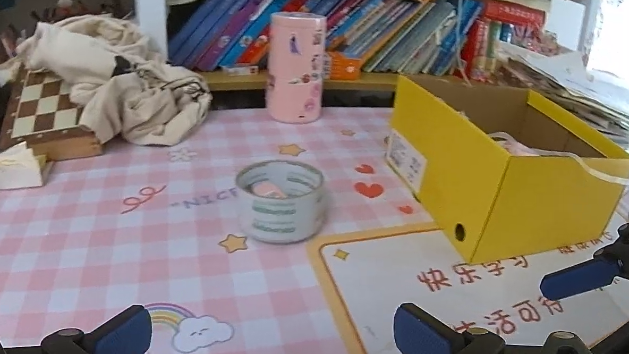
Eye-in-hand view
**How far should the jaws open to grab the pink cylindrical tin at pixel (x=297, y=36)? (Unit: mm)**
Around 83 mm, I'd say.

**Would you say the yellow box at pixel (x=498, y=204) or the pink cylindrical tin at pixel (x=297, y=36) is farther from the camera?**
That's the pink cylindrical tin.

